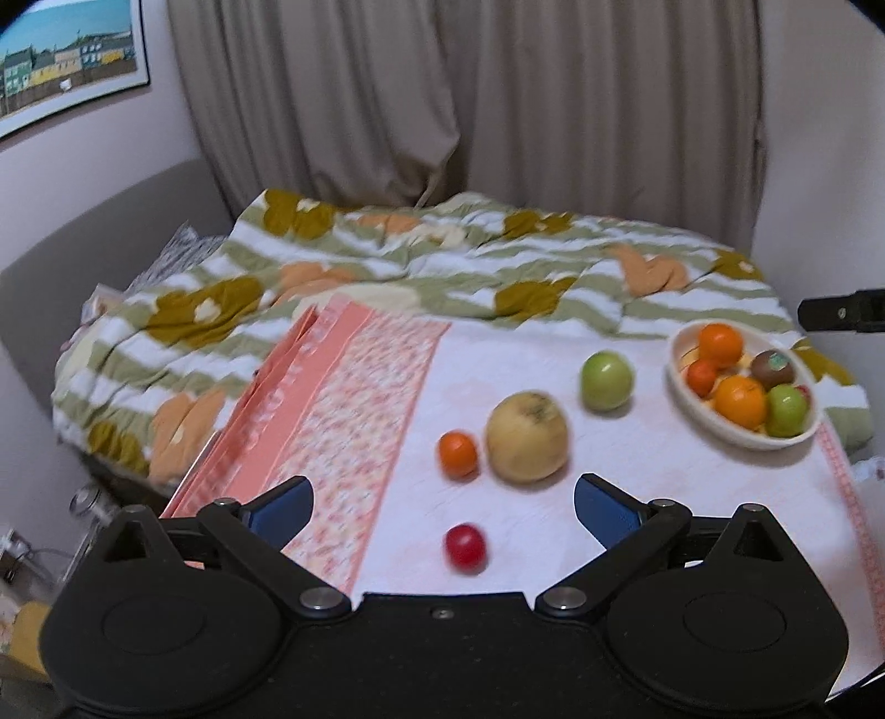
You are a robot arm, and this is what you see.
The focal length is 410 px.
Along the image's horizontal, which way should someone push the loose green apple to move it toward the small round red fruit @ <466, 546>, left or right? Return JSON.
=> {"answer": "left"}
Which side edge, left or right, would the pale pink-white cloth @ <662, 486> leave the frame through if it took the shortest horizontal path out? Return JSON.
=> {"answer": "right"}
